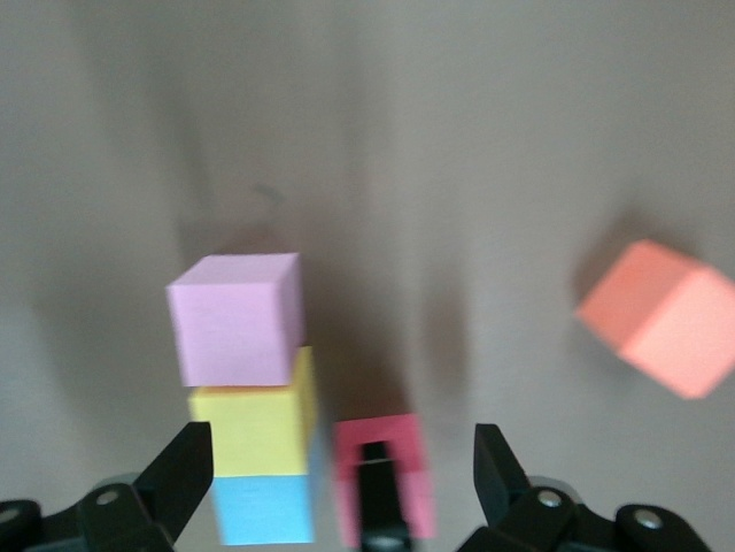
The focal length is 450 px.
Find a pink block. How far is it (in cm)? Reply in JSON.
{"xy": [236, 304], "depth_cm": 23.6}
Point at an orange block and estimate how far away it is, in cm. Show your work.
Location: (662, 307)
Edge pixels: (636, 367), (704, 265)
Size in the image = sqrt((704 - 636)^2 + (367 - 265)^2) = 123 px
Physical size: about 6.6 cm
Depth = focal length * physical size / size in the image = 450 * 6.6 / 123 = 24.1 cm
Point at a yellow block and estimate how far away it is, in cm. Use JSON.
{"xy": [261, 424], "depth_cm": 26.2}
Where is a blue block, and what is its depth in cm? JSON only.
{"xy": [261, 508], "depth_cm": 28.1}
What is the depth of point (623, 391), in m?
0.329
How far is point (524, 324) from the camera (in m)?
0.310
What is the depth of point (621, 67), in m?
0.255
